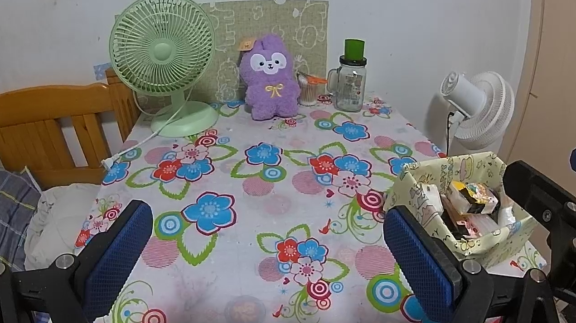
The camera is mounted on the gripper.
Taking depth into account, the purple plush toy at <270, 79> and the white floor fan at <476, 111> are 69.9 centimeters apart.
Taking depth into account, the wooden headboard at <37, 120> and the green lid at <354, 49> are 97.6 centimeters apart.
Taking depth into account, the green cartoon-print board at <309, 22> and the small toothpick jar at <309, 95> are 20.7 centimeters apart.
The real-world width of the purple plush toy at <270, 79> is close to 12.2 centimeters.
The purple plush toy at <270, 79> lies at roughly 67.5 centimeters from the camera.
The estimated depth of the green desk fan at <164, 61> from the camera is 50.4 centimeters.
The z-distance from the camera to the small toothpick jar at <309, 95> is 75.1 centimeters.
